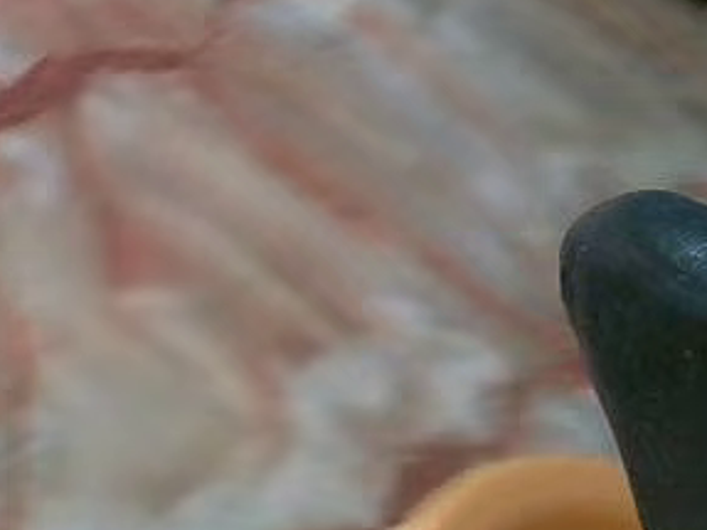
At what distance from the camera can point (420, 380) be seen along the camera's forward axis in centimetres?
27.1

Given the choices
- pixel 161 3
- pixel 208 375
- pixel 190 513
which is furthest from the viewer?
pixel 161 3

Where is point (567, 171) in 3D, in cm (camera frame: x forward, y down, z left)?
(41.0, -3.7, -8.3)

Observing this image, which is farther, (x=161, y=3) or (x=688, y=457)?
(x=161, y=3)

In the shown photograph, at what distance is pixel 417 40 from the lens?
406mm

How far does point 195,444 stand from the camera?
0.214 m

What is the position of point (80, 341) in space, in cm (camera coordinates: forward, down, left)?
(21.2, 1.7, 5.9)

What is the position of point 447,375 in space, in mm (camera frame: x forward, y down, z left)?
(280, 30, -24)

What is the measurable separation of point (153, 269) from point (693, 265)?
168 mm

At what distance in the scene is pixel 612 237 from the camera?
99 millimetres

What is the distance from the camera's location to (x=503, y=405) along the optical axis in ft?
0.942

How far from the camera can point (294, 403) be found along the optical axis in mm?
239

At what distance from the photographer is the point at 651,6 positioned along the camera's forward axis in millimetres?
634

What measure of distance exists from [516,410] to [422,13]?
0.202 m

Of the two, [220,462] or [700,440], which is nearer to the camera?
[700,440]

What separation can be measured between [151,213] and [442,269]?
0.100 metres

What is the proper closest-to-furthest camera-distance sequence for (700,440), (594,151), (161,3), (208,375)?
(700,440) → (208,375) → (161,3) → (594,151)

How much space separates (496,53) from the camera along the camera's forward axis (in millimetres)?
445

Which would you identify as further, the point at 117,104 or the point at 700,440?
the point at 117,104

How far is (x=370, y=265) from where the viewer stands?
292 mm

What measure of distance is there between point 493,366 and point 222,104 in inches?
4.32
